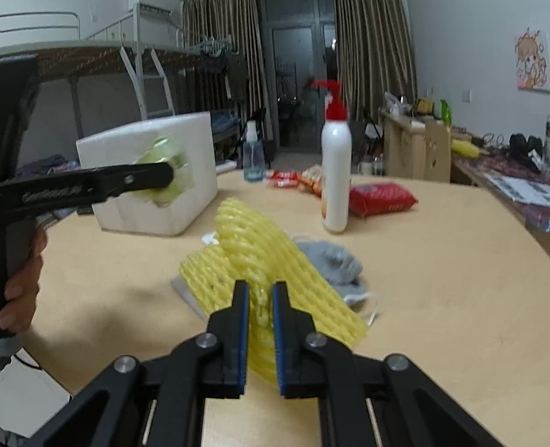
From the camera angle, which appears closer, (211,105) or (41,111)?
(41,111)

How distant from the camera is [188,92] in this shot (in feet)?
12.192

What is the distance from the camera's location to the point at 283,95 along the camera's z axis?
3.605m

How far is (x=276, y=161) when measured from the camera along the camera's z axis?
3.563 m

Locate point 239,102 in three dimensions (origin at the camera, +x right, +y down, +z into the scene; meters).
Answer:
(-0.474, -1.664, 3.394)

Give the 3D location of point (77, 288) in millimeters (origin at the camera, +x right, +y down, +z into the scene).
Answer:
(-245, 83, 261)

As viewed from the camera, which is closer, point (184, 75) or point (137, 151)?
point (137, 151)

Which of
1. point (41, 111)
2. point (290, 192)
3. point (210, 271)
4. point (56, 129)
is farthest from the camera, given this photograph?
point (56, 129)

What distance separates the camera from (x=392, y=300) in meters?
0.240

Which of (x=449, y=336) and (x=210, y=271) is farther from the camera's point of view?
(x=449, y=336)

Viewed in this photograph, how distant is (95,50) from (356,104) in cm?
305.8

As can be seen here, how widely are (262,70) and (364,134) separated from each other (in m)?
1.707

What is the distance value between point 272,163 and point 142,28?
2.648 meters

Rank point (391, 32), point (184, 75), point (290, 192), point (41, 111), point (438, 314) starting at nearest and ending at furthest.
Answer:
point (438, 314)
point (290, 192)
point (41, 111)
point (391, 32)
point (184, 75)

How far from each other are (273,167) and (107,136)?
10.156 ft

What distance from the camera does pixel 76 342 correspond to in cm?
18.8

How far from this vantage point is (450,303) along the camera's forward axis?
0.735ft

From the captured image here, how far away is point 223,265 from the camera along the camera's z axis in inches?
4.98

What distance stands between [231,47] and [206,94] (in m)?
0.858

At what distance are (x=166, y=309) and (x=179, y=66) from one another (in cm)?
360.7

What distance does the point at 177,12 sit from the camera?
3.030m

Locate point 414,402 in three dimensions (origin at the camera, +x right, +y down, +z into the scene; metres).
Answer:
(0.035, 0.044, 0.048)

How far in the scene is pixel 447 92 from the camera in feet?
6.157
